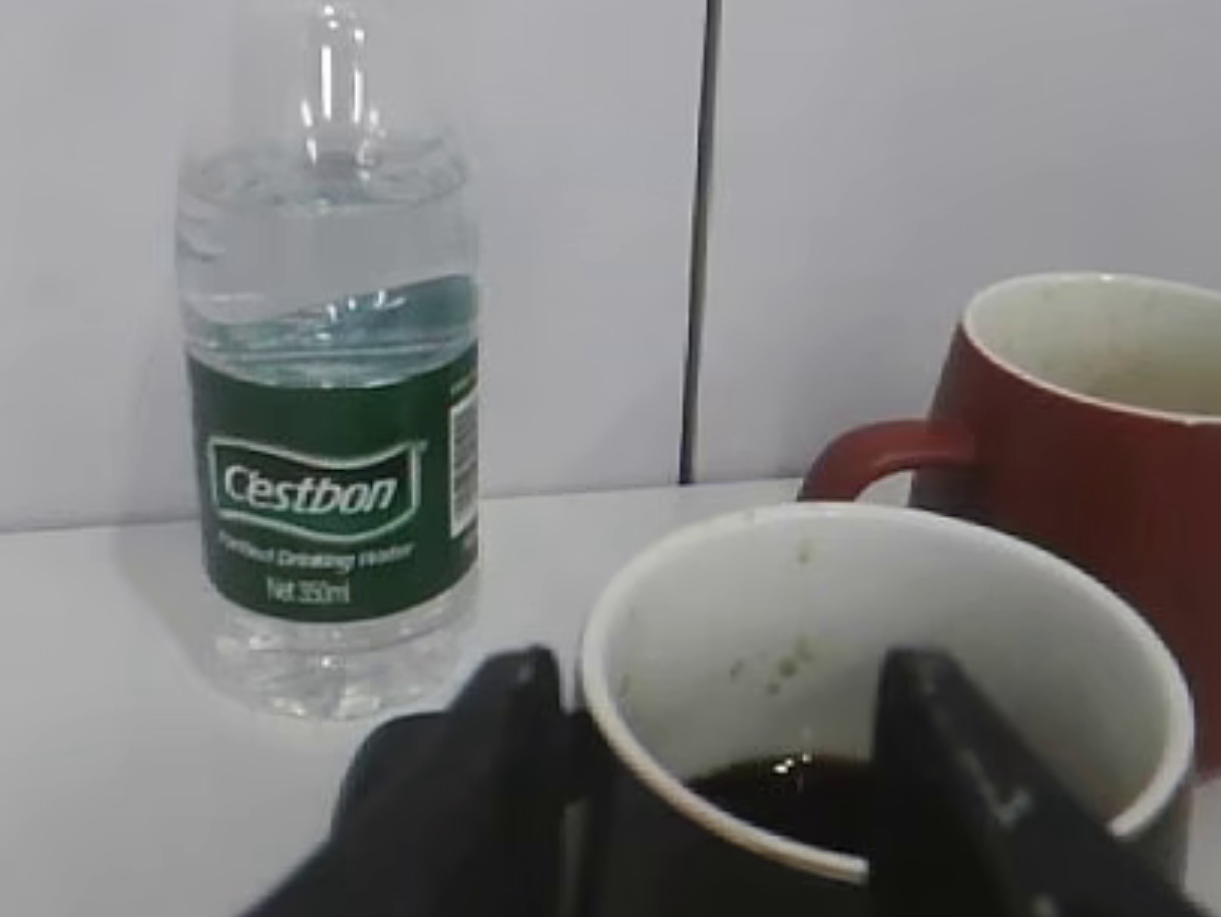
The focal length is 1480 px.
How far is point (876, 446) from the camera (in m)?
0.299
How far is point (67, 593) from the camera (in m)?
0.355
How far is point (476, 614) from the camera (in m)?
0.345
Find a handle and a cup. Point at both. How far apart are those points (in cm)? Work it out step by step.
Handle: pixel (900, 446), depth ≈ 29.9 cm
Cup: pixel (1147, 425), depth ≈ 27.6 cm
Difference across the image ≈ 4.3 cm
Depth difference = 29.9 - 27.6 = 2.3 cm
Straight-line distance = √(difference across the image² + depth difference²) = √(4.3² + 2.3²) = 4.9 cm
